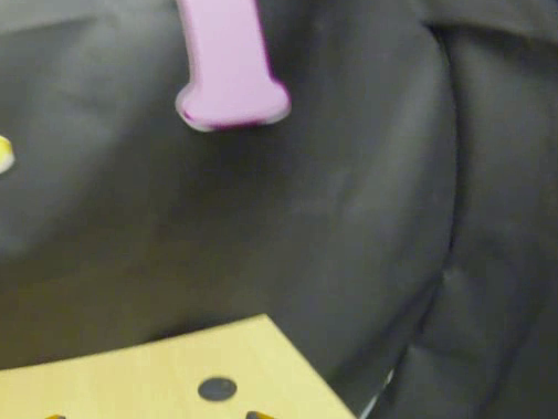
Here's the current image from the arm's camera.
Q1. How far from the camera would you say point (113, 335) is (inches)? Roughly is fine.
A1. 19in

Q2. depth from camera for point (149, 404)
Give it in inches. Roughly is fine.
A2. 15in

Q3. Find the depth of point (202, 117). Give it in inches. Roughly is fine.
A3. 18in

